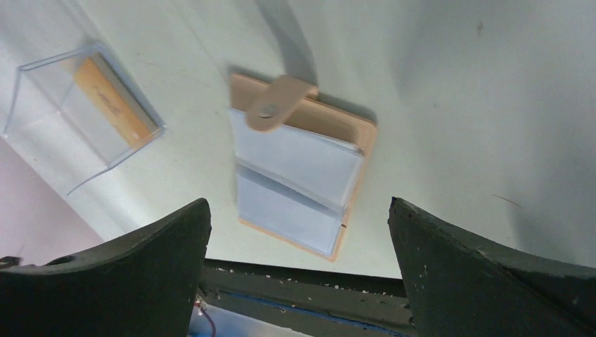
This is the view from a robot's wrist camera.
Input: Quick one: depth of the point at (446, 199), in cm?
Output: 18 cm
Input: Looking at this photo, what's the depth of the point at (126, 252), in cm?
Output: 8 cm
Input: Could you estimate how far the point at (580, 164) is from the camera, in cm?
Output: 14 cm
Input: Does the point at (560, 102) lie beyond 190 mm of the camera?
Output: No
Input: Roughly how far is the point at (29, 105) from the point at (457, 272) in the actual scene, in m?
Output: 0.56 m
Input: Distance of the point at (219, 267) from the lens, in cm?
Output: 44 cm
